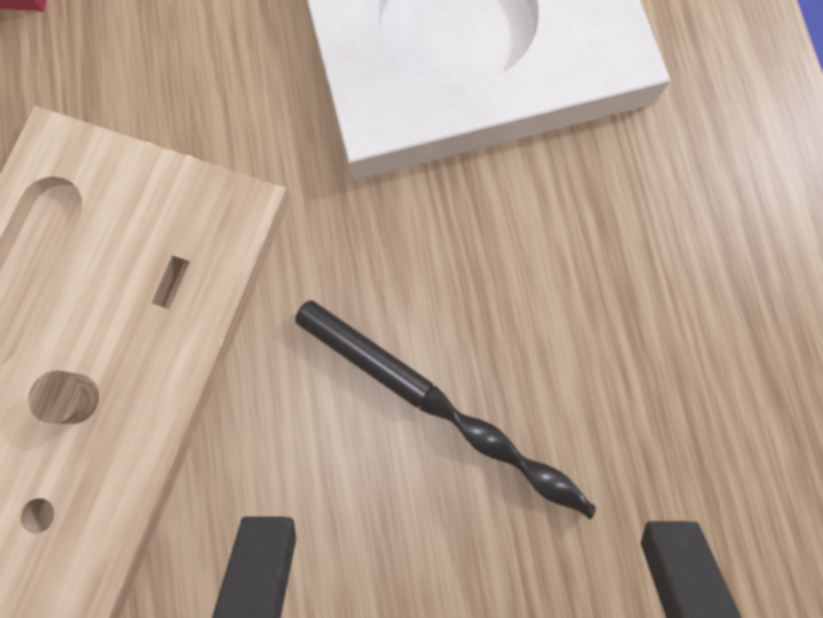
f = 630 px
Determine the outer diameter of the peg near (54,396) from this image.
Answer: approx. 13mm
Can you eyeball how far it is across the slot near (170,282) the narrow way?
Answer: approx. 5mm
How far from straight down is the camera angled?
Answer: approx. 11°
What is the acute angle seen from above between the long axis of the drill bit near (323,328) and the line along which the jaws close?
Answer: approx. 34°
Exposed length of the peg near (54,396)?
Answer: approx. 9mm
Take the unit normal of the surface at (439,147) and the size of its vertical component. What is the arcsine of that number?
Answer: approx. 0°
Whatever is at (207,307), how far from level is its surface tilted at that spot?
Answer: approx. 0°
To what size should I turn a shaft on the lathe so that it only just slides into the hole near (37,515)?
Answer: approx. 9mm
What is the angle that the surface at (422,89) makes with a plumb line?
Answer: approx. 90°
